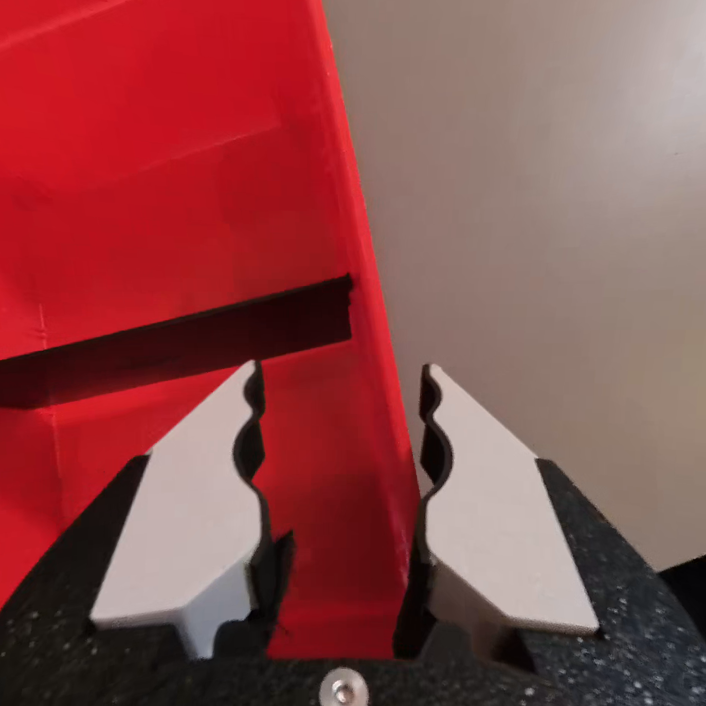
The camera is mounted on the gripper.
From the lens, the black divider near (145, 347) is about 16.1 centimeters away.
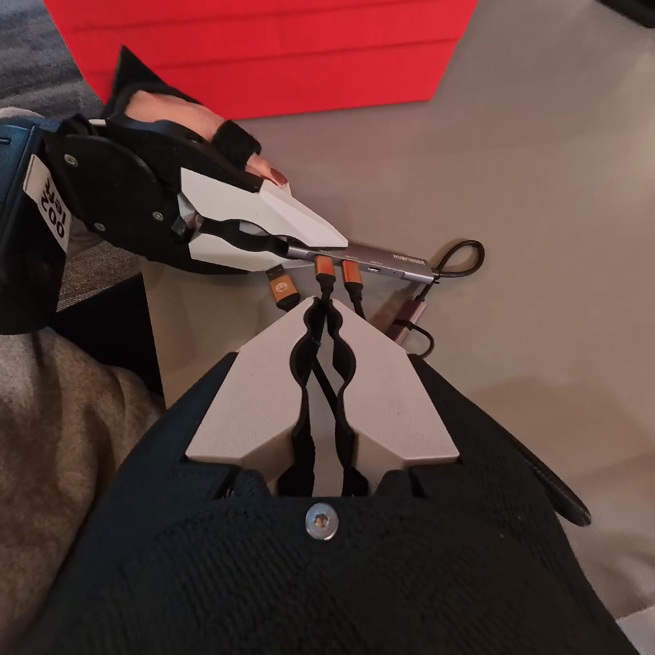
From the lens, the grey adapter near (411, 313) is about 20.2 centimeters away.
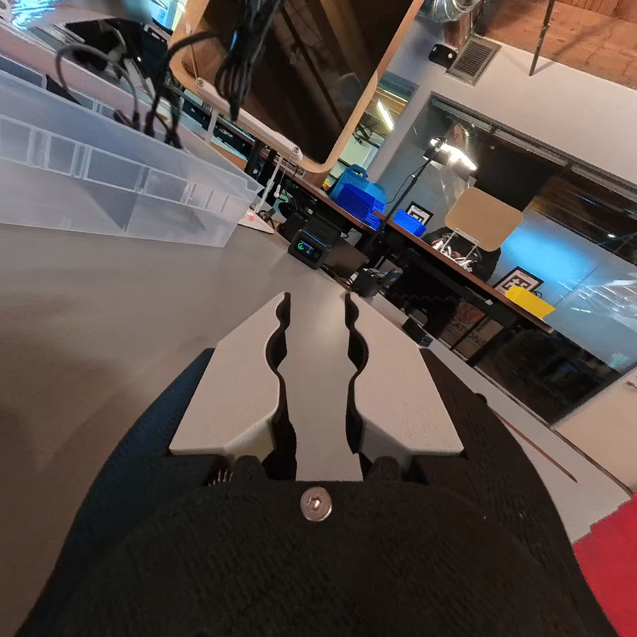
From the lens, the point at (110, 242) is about 25.5 centimeters away.
